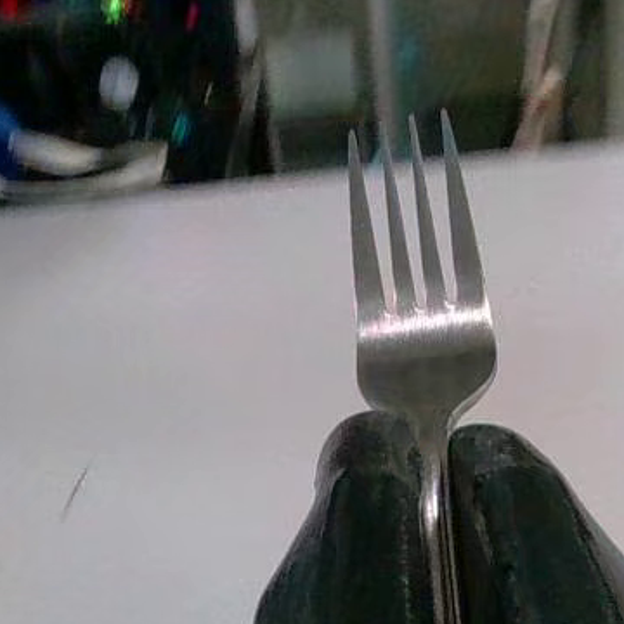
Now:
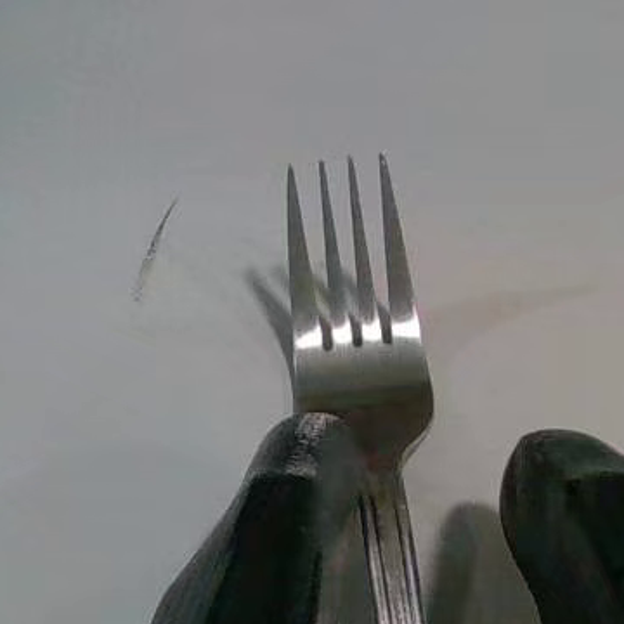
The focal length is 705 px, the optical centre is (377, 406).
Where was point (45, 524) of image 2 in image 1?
out of view
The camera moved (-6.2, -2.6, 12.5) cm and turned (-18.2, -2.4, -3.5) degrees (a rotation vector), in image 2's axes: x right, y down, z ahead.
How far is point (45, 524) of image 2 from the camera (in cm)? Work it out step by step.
In image 1: out of view, so can't triangulate
Depth: about 11.7 cm
